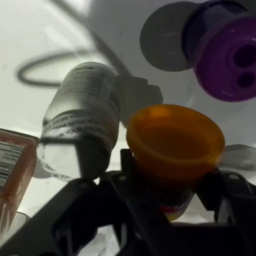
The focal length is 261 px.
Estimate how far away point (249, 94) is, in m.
0.142
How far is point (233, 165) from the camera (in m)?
0.222
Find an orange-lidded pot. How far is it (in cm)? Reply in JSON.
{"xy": [175, 136], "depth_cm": 15.0}
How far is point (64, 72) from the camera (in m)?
0.202
